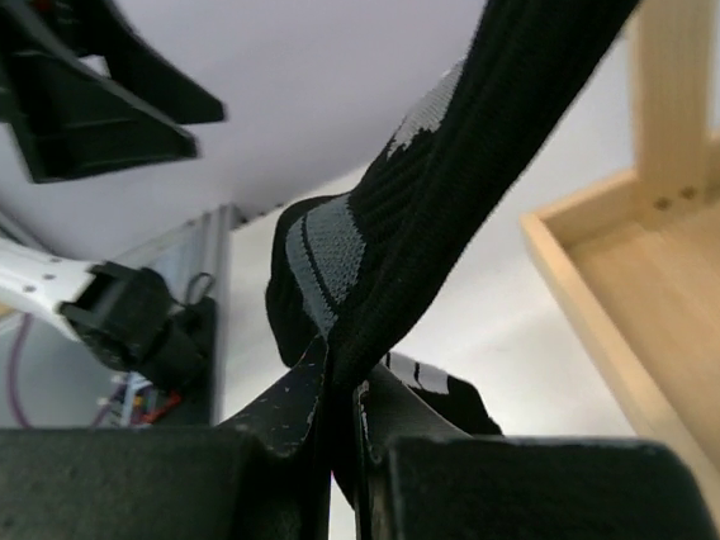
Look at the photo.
Say the depth of the spot at pixel (4,377). [millimeters] No need to be exact. Reply in plain English.
The spot at pixel (4,377) lies at roughly 717 millimetres from the camera.
Camera-to-spot at pixel (157,77) range? [millimeters] No need to be exact. Reply in plain English.
Relative to the camera, the spot at pixel (157,77) sits at a depth of 339 millimetres.
Looking at this photo, is the spot at pixel (230,53) farther from the camera than the spot at pixel (636,135)?
Yes
what is distance of the spot at pixel (620,112) to the camera
[millimeters] No need to be exact. Reply in plain English.
The camera is separated from the spot at pixel (620,112) by 533 millimetres.
Measured from the camera, is the spot at pixel (545,315) farther than the spot at pixel (678,126)?
Yes
Distance of the spot at pixel (157,77) relative to the spot at pixel (230,53)? [millimeters] No need to be exact. Reply in plain English.
The distance from the spot at pixel (230,53) to the spot at pixel (157,77) is 323 millimetres.
